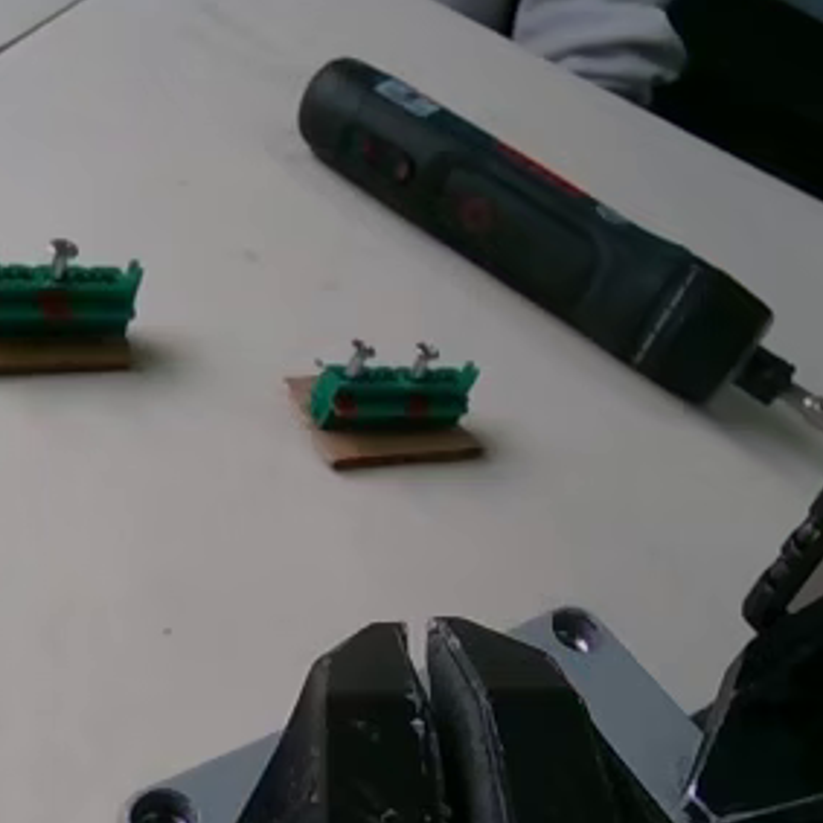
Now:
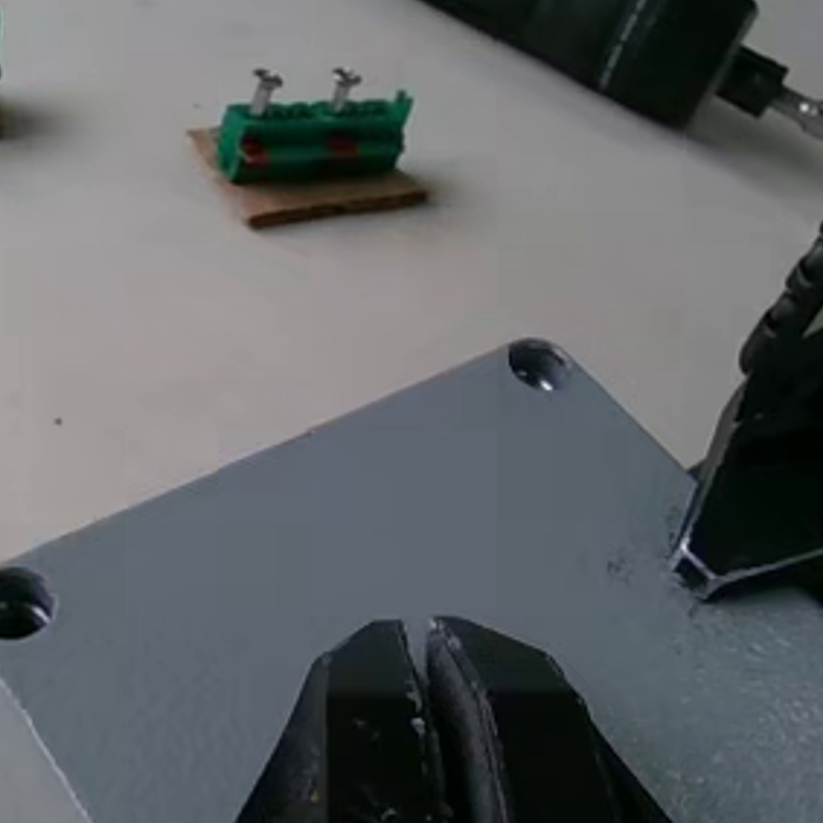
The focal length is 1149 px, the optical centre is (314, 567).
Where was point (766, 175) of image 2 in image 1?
[770, 453]
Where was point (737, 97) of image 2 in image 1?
[750, 386]
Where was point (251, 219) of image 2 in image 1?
[335, 463]
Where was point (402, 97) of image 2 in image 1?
[470, 367]
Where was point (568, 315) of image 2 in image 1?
[597, 572]
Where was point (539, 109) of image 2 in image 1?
[580, 377]
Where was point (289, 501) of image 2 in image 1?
hidden
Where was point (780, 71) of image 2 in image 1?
[789, 369]
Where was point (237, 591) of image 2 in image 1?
out of view
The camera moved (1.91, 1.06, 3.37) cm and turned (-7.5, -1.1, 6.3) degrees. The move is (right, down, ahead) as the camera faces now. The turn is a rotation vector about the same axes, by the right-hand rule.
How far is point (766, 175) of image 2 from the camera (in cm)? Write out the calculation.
In image 1: (770, 453)
Lens distortion: small
Corrected for the turn = (770, 453) rotated by (7.5, 1.1, -6.3) degrees = (783, 244)
Parallax in y = 244 - 175 = 69 px
Pixels from centre = 244 - 567 = -323 px
Depth = (focal length * move down - pixels from centre * move ahead) / parallax = (1149 * 1.06 - (-323) * 3.37) / 69 = (1217.94 - (-1088.51)) / 69 = 2306.45 / 69 = 33.4 cm
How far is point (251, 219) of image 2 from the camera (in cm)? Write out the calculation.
In image 1: (335, 463)
Lens distortion: small
Corrected for the turn = (335, 463) rotated by (7.5, 1.1, -6.3) degrees = (338, 306)
Parallax in x = 338 - 251 = 87 px
Pixels from centre = 338 - 314 = 24 px
Depth = (focal length * move right - pixels from centre * move ahead) / parallax = (1149 * 1.91 - 24 * 3.37) / 87 = (2194.59 - 80.88) / 87 = 2113.71 / 87 = 24.3 cm
